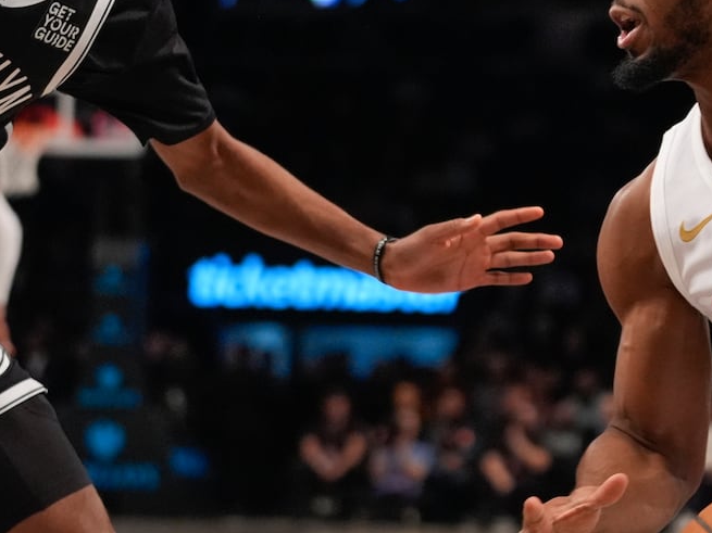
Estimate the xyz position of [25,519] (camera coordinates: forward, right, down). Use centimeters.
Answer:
(339, -60, 46)

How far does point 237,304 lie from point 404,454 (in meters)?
6.16

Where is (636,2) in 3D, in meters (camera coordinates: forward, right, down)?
(3.18, 0.49, -0.46)

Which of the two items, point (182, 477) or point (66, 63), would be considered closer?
point (66, 63)

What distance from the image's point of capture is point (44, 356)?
49.5ft

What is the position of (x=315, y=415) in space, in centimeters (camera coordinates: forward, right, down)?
(1520, -33, 122)

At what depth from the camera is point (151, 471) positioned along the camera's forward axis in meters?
13.9

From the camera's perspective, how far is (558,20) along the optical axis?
69.6 ft

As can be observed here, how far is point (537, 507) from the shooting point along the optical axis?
2817 millimetres

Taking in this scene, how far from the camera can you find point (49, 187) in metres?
20.7

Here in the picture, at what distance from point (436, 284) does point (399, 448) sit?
1044cm

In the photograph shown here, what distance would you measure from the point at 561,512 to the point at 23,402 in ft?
3.83

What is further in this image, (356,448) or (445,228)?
(356,448)

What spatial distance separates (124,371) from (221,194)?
9.70 meters

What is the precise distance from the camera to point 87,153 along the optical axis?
1256 centimetres

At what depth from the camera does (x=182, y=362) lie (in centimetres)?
1531

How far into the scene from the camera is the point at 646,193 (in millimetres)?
3365

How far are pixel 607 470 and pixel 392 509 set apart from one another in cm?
1096

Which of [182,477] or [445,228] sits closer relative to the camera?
[445,228]

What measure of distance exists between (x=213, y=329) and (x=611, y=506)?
56.2ft

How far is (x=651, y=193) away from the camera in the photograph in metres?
3.34

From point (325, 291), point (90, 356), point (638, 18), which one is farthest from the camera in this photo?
point (325, 291)

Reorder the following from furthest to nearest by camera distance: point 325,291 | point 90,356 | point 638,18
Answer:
1. point 325,291
2. point 90,356
3. point 638,18
